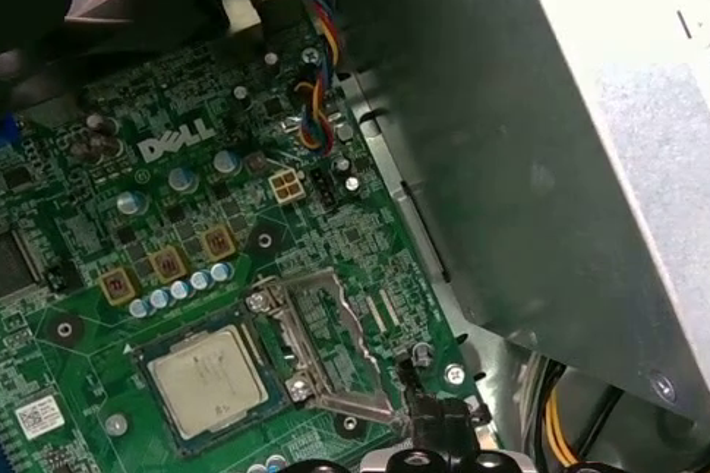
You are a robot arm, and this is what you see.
Question: Quick check: how far is the green motherboard at pixel column 107, row 248 from the cpu at pixel column 208, row 380?
Answer: ~5.9 centimetres

Question: In terms of depth, which comes first from the camera: the grey power supply box or the cpu?
Answer: the grey power supply box

Question: Can you estimate how wide the cpu actually is?
Answer: ~3.3 centimetres

